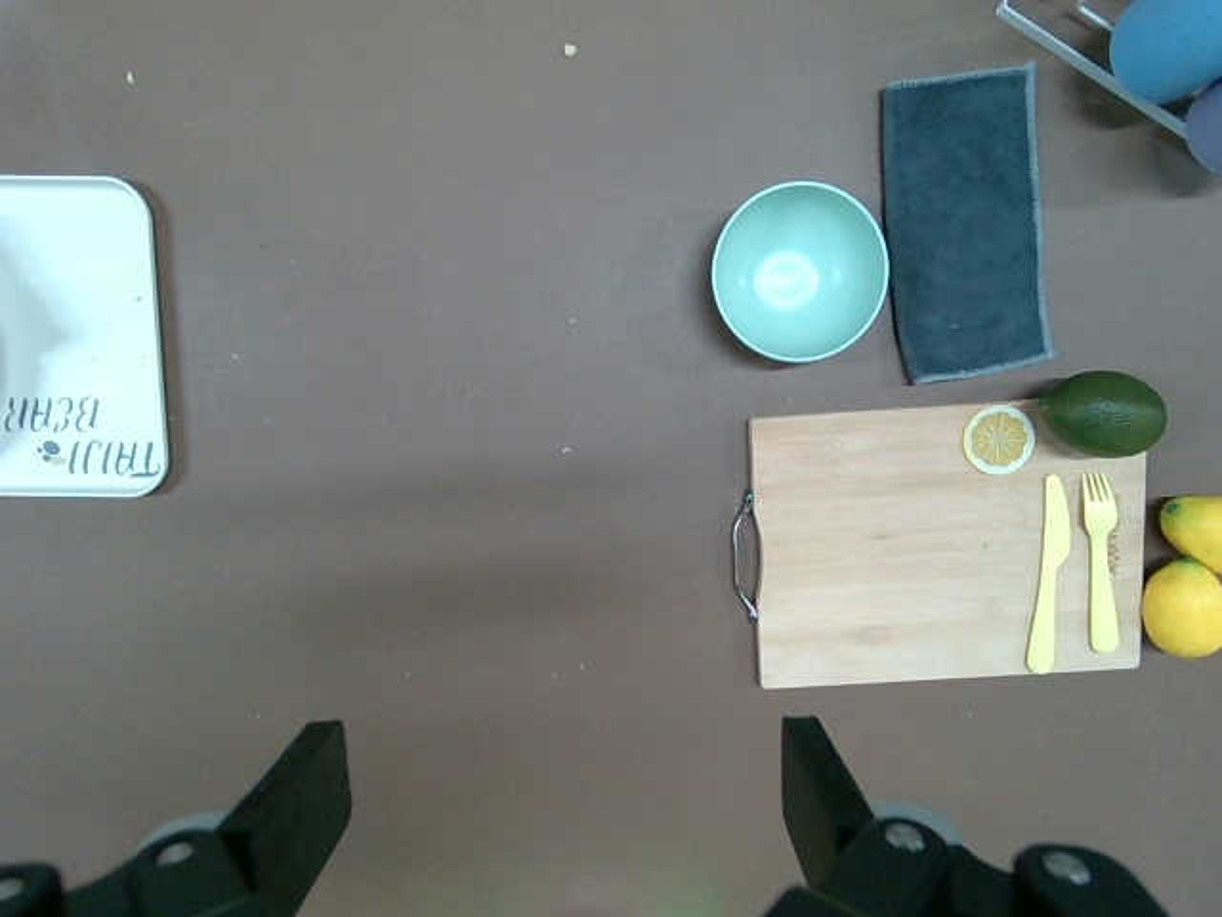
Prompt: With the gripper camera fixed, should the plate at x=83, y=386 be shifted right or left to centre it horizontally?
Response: right

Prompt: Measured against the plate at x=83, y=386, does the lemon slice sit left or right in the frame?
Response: right

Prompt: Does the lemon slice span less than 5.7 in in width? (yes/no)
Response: yes

